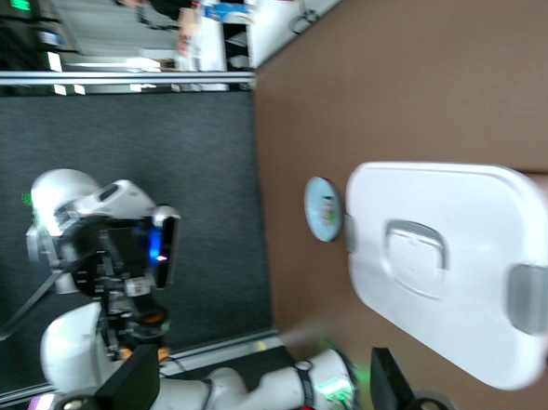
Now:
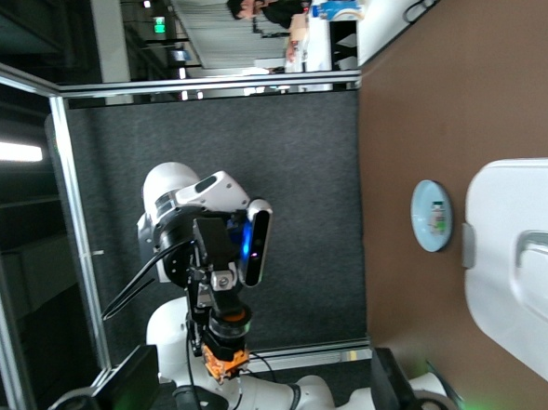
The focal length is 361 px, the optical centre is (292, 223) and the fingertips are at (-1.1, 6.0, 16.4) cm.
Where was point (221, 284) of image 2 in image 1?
[138, 289]
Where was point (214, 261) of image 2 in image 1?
[130, 269]
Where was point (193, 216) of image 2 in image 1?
[99, 226]
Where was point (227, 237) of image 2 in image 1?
[138, 245]
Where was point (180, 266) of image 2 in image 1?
[90, 276]
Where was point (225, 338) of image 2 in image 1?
[146, 338]
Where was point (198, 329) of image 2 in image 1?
[115, 335]
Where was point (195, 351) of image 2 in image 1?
[113, 357]
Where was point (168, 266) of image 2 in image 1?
[75, 277]
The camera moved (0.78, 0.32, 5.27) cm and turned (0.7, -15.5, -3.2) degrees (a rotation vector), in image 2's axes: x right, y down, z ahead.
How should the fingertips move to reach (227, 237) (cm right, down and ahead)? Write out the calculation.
In image 1: (138, 245)
Lens distortion: small
Without the rotation = (138, 245) rotated by (-0.7, 15.5, 3.2) degrees = (243, 242)
Parallax in x = 243 − 227 = 16 px
Pixels from centre = 243 − 292 = -49 px
Depth = (focal length × move right − pixels from centre × move ahead) / parallax = (361 × 0.78 − (-49) × 5.27) / 16 = (281.58 − (-258.23)) / 16 = 539.81 / 16 = 33.7 cm
Right of the camera = (x − centre x) × depth / focal length = (227 − 292) × 33.7 / 361 = -6.1 cm
Down from the camera = (y − centre y) × depth / focal length = (237 − 223) × 33.7 / 361 = 1.3 cm
Offset = (right, down, depth) − fingertips = (-6.1, 1.3, 33.7) − (-1.1, 6.0, 16.4) = (-5.0, -4.7, 17.3) cm
If I closed now, would that point be between the fingertips? no
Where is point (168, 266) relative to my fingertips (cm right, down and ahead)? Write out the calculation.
In image 1: (75, 277)
Lens distortion: small
Without the rotation = (75, 277) rotated by (-0.7, 15.5, 3.2) degrees = (189, 267)
Parallax in x = 189 − 168 = 21 px
Pixels from centre = 189 − 292 = -103 px
Depth = (focal length × move right − pixels from centre × move ahead) / parallax = (361 × 0.78 − (-103) × 5.27) / 21 = (281.58 − (-542.81)) / 21 = 824.39 / 21 = 39.3 cm
Right of the camera = (x − centre x) × depth / focal length = (168 − 292) × 39.3 / 361 = -13.5 cm
Down from the camera = (y − centre y) × depth / focal length = (266 − 223) × 39.3 / 361 = 4.7 cm
Offset = (right, down, depth) − fingertips = (-13.5, 4.7, 39.3) − (-1.1, 6.0, 16.4) = (-12.4, -1.3, 22.9) cm
If I closed now, would that point be between the fingertips? no
